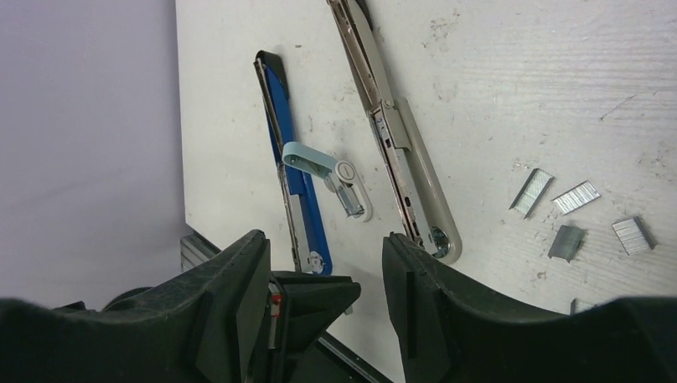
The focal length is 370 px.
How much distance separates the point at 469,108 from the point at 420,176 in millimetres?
69

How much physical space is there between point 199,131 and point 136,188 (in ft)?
0.631

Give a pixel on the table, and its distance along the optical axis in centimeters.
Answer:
(567, 210), 24.6 centimeters

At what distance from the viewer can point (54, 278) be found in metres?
0.666

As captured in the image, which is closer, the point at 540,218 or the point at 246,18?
the point at 540,218

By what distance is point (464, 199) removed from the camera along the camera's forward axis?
301 millimetres

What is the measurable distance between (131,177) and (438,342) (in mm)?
779

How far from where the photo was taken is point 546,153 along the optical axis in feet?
0.826

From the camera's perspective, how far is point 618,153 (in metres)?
0.222

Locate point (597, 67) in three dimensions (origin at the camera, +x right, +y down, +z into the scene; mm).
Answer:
(160, -77, 224)

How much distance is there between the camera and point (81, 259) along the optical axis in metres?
0.689

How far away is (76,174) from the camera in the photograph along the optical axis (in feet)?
2.147

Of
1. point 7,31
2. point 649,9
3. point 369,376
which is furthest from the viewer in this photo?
point 7,31

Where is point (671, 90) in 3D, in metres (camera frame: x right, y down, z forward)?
(0.184, -0.056, 0.202)

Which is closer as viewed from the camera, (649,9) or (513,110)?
(649,9)

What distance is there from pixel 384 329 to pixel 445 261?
0.401 feet

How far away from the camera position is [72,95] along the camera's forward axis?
62.3 cm

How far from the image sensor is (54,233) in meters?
0.650
